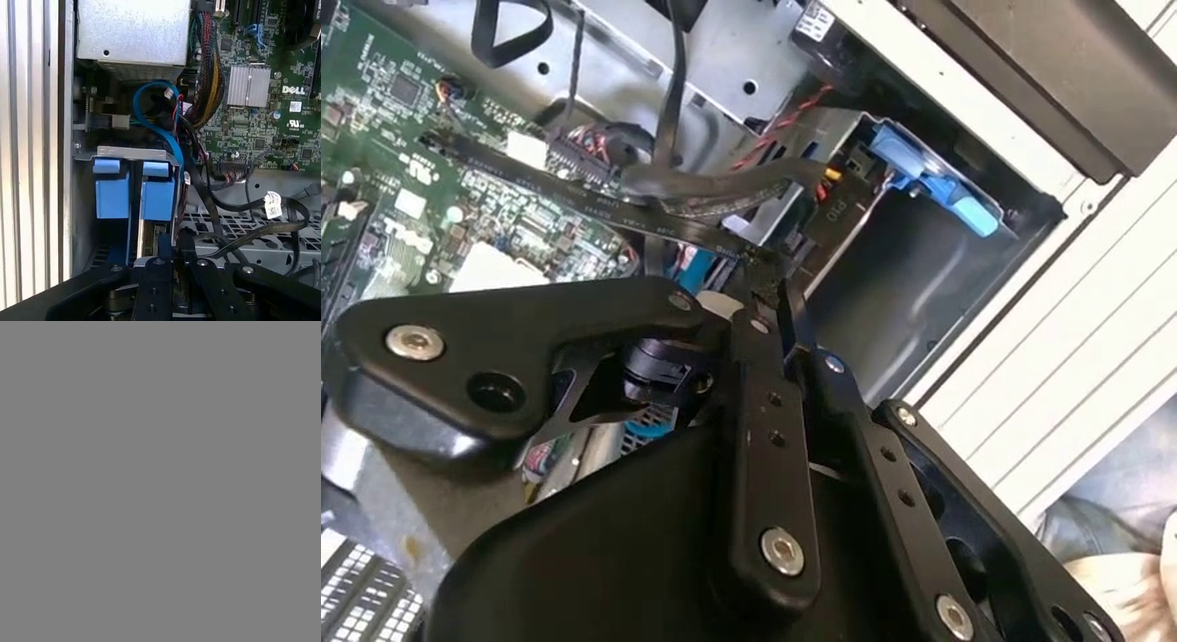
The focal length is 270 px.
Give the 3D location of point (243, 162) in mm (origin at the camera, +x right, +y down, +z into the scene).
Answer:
(96, 3, 310)

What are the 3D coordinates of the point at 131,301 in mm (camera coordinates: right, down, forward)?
(-12, 56, 104)

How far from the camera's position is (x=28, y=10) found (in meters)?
0.292

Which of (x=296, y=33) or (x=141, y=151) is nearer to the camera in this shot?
(x=141, y=151)

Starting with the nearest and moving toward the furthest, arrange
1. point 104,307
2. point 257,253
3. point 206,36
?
1. point 104,307
2. point 206,36
3. point 257,253

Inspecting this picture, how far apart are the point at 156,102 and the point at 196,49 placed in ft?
0.277

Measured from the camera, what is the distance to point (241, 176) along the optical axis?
324mm

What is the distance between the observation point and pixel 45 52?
0.986 feet

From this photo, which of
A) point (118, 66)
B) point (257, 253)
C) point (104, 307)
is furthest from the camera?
point (257, 253)

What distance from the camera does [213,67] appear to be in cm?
21.3

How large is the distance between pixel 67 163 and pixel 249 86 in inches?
8.54

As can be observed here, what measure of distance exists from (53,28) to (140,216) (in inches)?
9.79

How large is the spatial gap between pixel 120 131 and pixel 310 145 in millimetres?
224

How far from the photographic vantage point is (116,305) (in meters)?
0.101

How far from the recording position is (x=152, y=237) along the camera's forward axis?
18.4cm

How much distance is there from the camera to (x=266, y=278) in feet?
0.325

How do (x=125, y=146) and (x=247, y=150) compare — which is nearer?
(x=125, y=146)

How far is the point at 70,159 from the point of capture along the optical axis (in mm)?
156

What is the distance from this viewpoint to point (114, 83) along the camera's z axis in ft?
0.706

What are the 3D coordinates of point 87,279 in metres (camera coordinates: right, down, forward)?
(-0.028, 0.045, 0.098)

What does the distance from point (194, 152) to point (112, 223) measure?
0.462ft

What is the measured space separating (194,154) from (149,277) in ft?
0.483

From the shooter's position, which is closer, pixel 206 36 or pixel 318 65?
pixel 206 36
